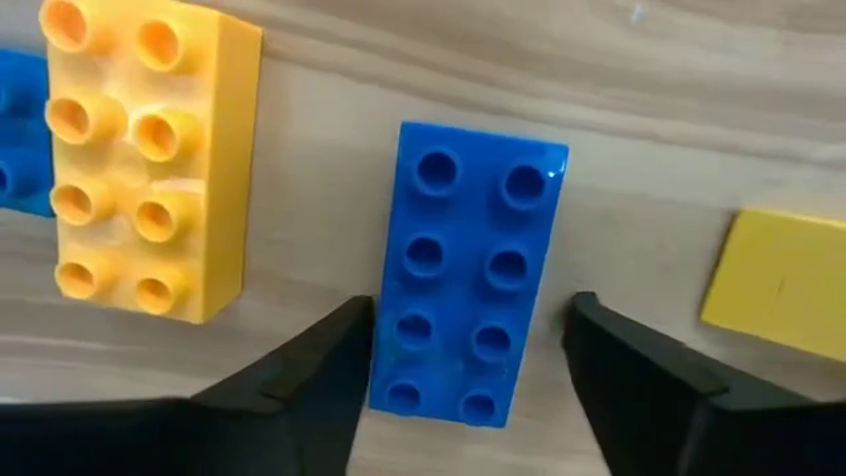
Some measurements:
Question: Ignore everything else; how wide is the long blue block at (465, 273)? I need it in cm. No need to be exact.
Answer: About 3 centimetres.

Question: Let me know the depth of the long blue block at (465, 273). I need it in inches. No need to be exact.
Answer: About 3 inches.

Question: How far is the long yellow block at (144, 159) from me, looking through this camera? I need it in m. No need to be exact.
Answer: About 0.08 metres.

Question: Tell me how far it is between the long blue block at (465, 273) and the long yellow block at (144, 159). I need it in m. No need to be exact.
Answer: About 0.07 metres.

